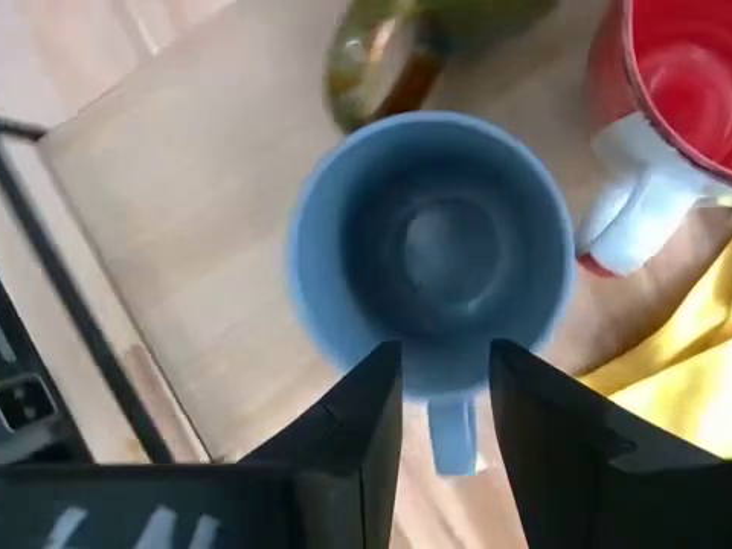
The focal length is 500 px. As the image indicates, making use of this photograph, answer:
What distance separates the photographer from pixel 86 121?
272 mm

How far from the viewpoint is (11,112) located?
17.41 inches

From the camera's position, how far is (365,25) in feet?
0.490

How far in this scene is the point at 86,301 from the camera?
26.1 cm

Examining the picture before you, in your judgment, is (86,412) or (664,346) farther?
(86,412)

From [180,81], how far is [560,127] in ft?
0.622

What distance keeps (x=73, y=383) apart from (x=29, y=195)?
254mm

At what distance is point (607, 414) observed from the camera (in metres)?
0.067

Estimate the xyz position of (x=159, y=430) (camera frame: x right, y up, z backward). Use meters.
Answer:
(-0.103, -0.079, -0.256)

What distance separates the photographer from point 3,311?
47.2cm

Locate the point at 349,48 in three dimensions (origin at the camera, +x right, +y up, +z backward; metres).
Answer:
(-0.005, 0.069, -0.151)

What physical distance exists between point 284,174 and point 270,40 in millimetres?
66

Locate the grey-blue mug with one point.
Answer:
[433,252]

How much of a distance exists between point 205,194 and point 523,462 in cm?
22.1

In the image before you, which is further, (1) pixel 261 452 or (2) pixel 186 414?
(2) pixel 186 414

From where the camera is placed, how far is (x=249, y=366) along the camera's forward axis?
26.1 cm

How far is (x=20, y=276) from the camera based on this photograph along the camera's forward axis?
460 mm

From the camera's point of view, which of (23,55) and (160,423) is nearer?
(160,423)
